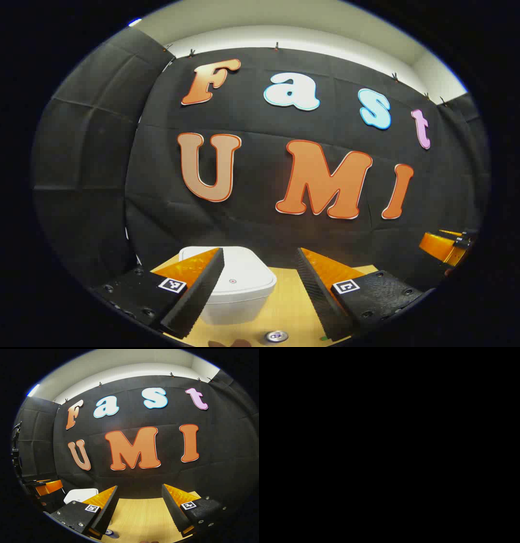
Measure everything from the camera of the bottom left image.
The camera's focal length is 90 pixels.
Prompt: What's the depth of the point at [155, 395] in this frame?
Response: 52.7 centimeters.

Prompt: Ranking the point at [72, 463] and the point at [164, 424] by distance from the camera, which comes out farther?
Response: The point at [72, 463].

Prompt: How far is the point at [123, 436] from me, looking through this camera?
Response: 56.5 centimeters.

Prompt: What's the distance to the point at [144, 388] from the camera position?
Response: 54.2 centimeters.

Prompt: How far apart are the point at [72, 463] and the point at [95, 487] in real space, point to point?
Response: 31.7 centimeters.

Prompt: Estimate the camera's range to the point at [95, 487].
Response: 65.1 centimeters.

